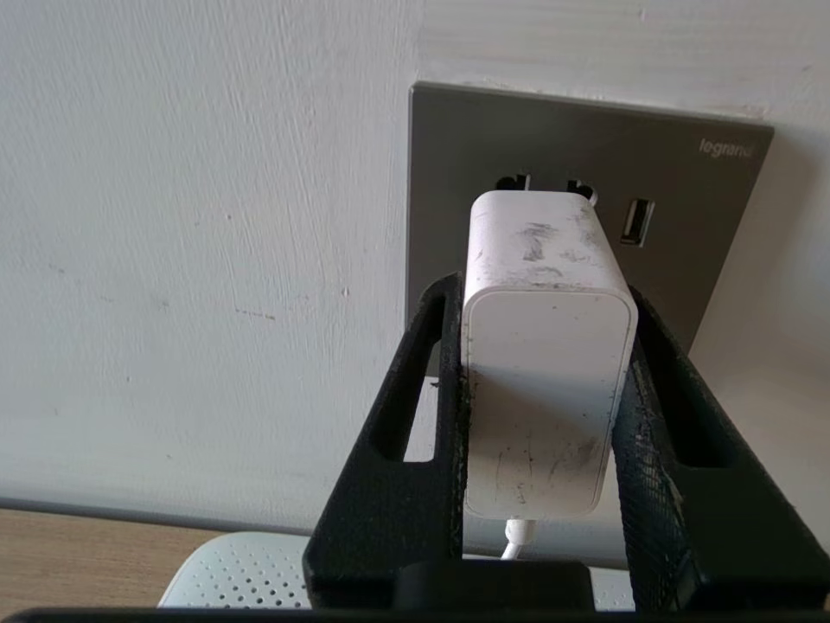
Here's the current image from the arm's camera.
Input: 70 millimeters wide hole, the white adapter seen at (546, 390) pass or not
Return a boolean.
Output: true
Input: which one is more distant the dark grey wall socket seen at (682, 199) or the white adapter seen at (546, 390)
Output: Of the dark grey wall socket seen at (682, 199) and the white adapter seen at (546, 390), the one farther from the camera is the dark grey wall socket.
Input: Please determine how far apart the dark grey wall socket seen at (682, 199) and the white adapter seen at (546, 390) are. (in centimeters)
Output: The white adapter seen at (546, 390) lies at a distance from the dark grey wall socket seen at (682, 199) of about 7.3 centimeters.
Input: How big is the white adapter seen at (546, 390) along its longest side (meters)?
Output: The estimate for the length of the white adapter seen at (546, 390) is 0.069 meters.
